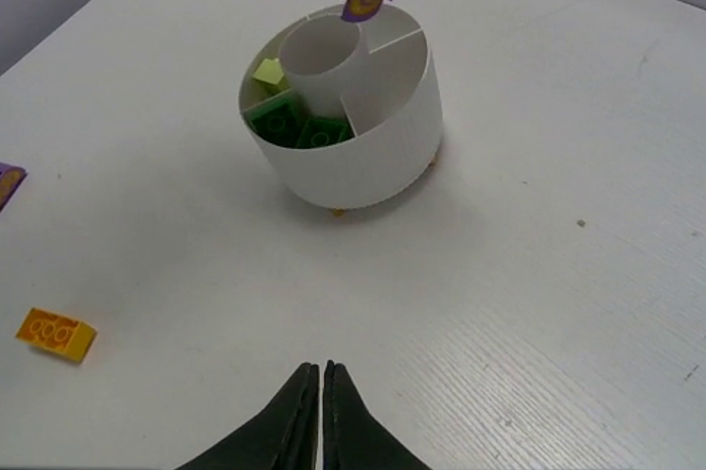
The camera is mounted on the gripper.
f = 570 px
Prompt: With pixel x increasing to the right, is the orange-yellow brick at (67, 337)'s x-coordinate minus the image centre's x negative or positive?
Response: negative

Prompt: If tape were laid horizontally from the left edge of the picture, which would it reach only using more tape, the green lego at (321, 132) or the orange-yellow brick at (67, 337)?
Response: the green lego

